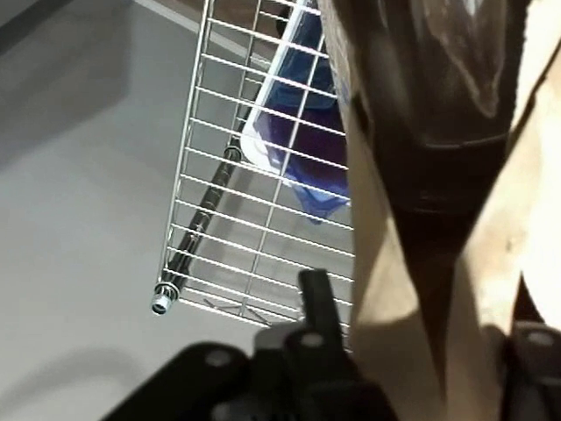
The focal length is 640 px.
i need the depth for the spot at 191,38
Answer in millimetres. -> 1386 millimetres
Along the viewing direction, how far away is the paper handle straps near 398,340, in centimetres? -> 13.8 centimetres
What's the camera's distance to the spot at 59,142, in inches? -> 38.5 inches
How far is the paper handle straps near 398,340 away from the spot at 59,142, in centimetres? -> 92.3 centimetres
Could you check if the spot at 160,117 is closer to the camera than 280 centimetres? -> Yep
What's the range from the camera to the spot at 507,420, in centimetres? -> 12.8 centimetres
